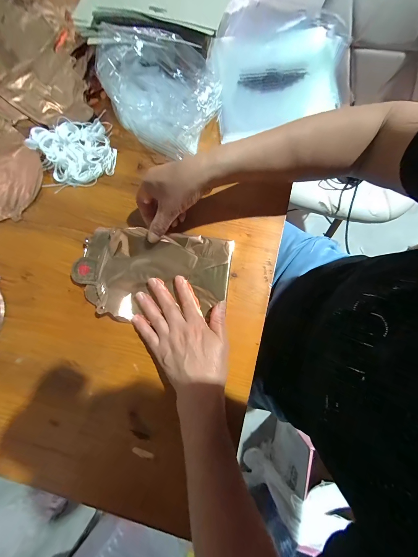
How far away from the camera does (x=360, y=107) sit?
252 mm

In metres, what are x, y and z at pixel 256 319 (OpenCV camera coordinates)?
(0.068, 0.058, 0.305)

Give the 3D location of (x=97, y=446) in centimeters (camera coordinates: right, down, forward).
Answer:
(-14.3, 21.5, 27.5)

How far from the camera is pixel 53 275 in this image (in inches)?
12.84

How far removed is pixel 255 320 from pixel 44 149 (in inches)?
16.76

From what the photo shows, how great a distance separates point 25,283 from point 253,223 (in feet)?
1.177

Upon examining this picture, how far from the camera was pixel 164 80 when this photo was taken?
0.356 m

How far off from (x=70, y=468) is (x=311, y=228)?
1.213 metres

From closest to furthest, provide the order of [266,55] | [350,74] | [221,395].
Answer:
[221,395] → [266,55] → [350,74]

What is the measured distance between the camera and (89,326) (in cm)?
30.8

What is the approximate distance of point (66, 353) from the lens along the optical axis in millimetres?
299

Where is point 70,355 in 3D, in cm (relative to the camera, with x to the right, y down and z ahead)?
(-19.3, 10.8, 29.9)

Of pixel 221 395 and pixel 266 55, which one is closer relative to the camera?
pixel 221 395

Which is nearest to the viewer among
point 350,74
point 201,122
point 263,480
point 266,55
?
point 201,122

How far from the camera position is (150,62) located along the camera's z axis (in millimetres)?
343

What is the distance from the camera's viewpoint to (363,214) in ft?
2.104

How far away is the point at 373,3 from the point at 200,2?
49.7cm

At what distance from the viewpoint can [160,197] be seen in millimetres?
274

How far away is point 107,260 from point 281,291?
348 mm

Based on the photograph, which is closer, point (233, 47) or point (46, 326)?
point (46, 326)

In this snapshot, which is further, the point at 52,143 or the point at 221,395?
the point at 52,143

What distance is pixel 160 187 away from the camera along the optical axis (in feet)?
0.870

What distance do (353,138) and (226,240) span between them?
7.53 inches
